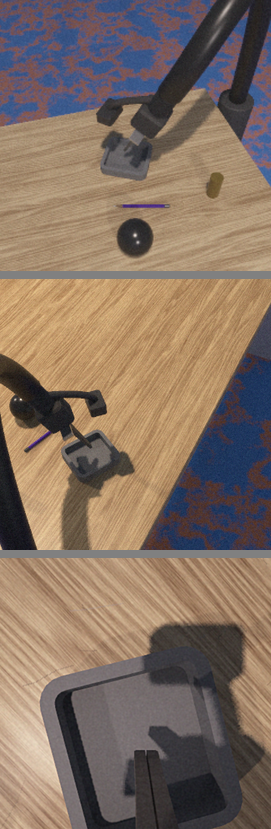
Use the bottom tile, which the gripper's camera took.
Are the camera and the spot at pixel (261, 638) separated by more than 6 centimeters?
Yes
Can you estimate how far the tray at (132, 723) is from the spot at pixel (18, 569), in cm? Use a full sentence.
distance from the spot at pixel (18, 569) to the tray at (132, 723) is roughly 11.9 centimeters
Straight-line distance, the spot at pixel (163, 567) to the spot at pixel (233, 741), in cm? Use a full sentence.
A string stretched from the spot at pixel (163, 567) to the spot at pixel (233, 741) would measure 12.2 centimeters.
Tell me the distance between the camera and the spot at pixel (233, 741). In cm, please. Use a full sentence.
From the lens, the spot at pixel (233, 741) is about 14.4 centimeters away.
How far is the spot at pixel (110, 819) from where the picture was taken, in cm? Use a full sentence.
The range from the camera to the spot at pixel (110, 819) is 13.1 centimeters.
